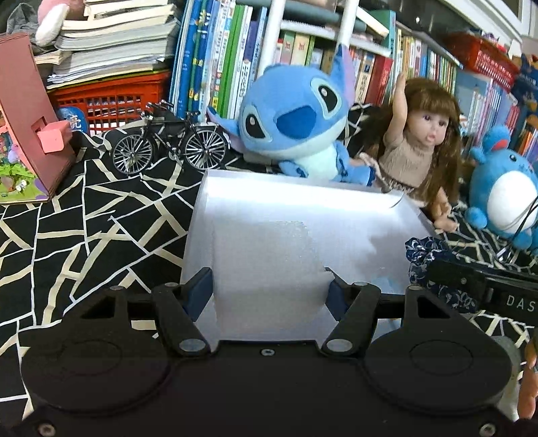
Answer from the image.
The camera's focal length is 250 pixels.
Is the white foam block's width under 3 inches? Write 1 for yes and 0 for no.
1
Which has the larger depth value, the blue plush at pixel (292, 117) or the white foam block?
blue plush
Tell me the distance between the white foam block at pixel (271, 279) and the blue plush at pixel (292, 117). (in inches)
8.4
